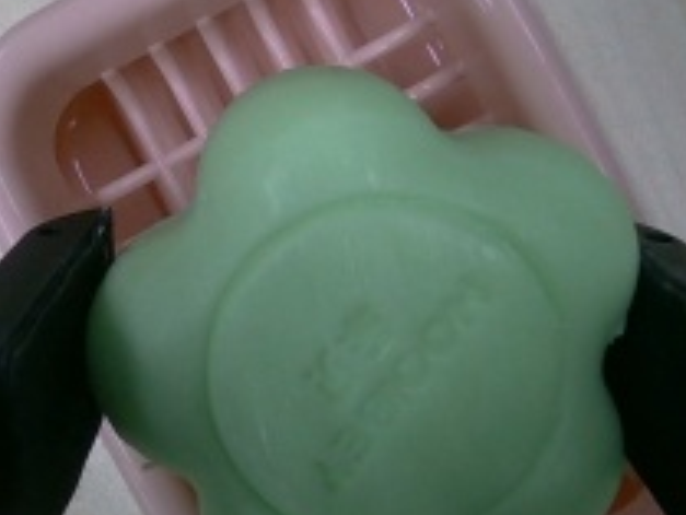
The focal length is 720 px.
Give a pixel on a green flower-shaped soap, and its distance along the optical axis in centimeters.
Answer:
(362,342), 7.2 centimeters

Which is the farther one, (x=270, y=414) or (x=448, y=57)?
(x=448, y=57)

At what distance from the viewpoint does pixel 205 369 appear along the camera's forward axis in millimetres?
73

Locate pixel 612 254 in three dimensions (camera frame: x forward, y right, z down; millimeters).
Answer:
(81, 29, -1)

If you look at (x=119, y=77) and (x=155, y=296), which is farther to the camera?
(x=119, y=77)

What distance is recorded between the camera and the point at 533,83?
10.6cm

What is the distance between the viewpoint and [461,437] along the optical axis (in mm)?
75

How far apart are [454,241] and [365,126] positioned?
1.5 cm

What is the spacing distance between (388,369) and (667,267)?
0.035 m

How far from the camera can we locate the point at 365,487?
0.075 meters

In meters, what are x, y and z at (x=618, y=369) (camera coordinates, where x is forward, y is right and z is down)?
(0.089, 0.032, 0.013)

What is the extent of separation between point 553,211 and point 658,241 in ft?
0.070

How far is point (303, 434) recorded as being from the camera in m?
0.073

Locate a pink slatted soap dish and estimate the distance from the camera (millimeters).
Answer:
(234,21), 114 millimeters

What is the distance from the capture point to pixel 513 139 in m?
0.081

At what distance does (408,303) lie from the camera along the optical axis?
0.072 metres

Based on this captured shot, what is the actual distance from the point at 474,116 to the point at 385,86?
41mm

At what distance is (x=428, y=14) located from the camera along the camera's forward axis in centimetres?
11.0
